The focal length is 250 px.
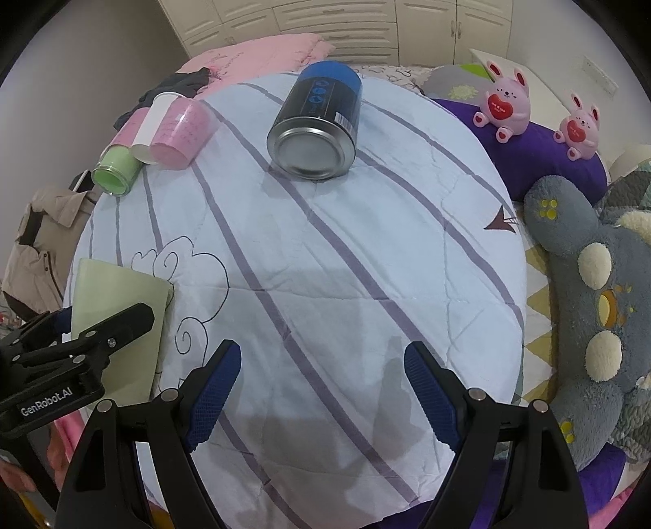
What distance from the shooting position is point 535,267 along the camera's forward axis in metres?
0.43

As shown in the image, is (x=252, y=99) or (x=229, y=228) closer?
(x=229, y=228)

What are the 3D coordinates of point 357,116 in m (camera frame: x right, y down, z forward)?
(0.029, -0.129, 0.169)

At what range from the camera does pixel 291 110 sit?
0.470ft

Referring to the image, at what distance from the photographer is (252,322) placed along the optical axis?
15.6 centimetres

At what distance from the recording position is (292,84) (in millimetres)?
263

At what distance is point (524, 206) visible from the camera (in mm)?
449

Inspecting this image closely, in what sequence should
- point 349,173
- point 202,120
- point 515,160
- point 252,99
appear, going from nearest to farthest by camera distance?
point 349,173 < point 202,120 < point 252,99 < point 515,160

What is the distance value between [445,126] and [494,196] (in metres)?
0.09

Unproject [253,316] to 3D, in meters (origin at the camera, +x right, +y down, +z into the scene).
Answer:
(-0.044, 0.025, 0.157)

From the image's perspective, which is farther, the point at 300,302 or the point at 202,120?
the point at 202,120

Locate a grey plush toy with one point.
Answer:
(586, 293)

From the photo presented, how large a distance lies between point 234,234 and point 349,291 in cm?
10.0

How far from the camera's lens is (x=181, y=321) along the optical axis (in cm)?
16.7

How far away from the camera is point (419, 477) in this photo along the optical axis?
0.337 ft

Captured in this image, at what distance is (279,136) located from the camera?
0.15 metres

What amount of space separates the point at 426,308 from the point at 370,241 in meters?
0.06

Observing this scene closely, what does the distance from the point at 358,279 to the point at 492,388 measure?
112 mm
